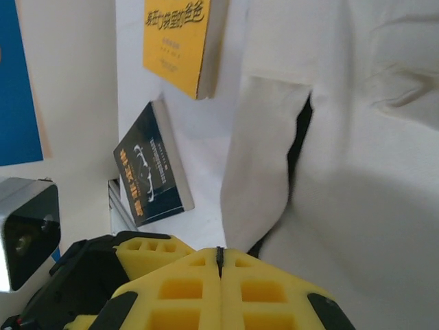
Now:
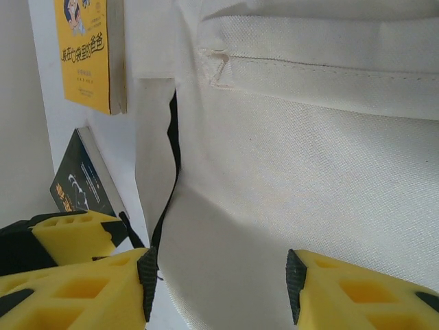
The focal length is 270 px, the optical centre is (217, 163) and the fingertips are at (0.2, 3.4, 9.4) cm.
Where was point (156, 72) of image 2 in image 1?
[279, 72]
